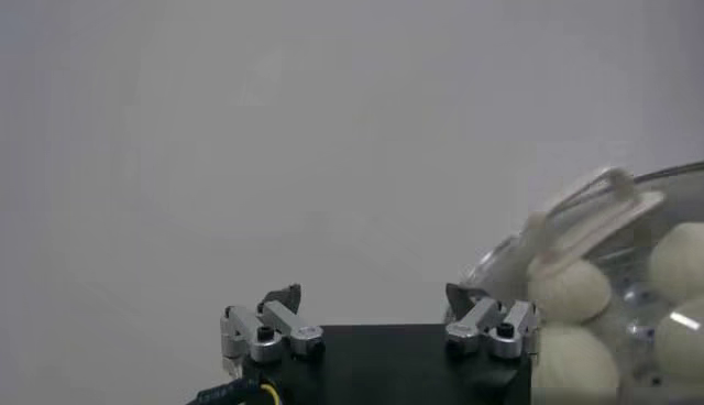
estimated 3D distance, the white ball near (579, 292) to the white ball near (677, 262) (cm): 7.9
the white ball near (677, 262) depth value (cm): 28.3
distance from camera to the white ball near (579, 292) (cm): 33.7
